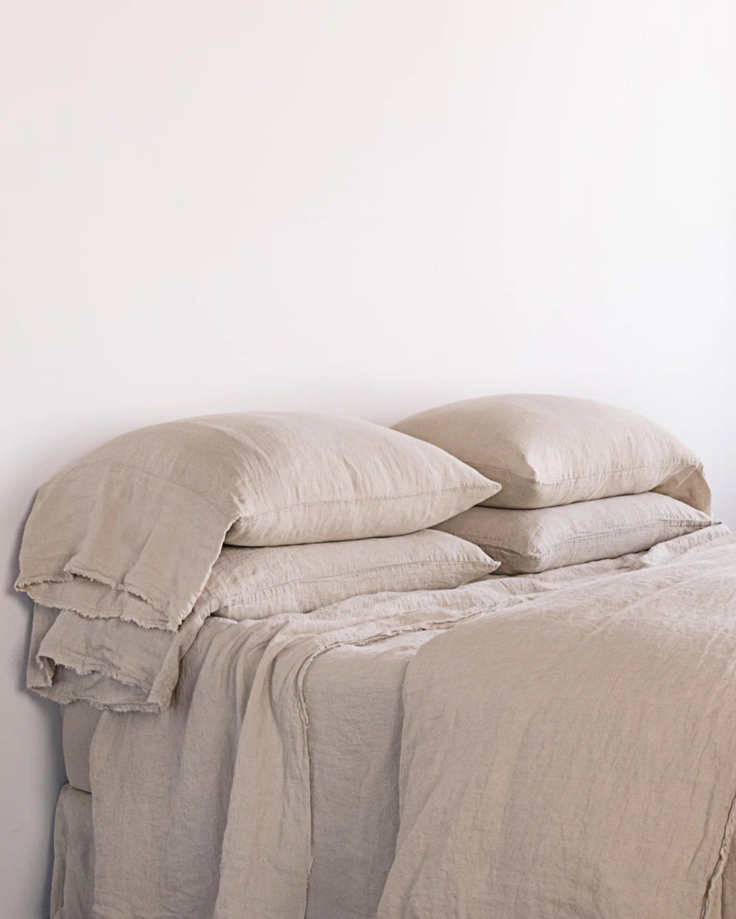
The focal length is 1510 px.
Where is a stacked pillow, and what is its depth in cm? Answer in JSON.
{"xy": [566, 478], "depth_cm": 260.9}
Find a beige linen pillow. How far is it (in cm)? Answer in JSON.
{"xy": [219, 501], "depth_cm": 212.2}
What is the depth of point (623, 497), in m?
2.785
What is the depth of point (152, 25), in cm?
244.8
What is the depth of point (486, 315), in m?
3.162
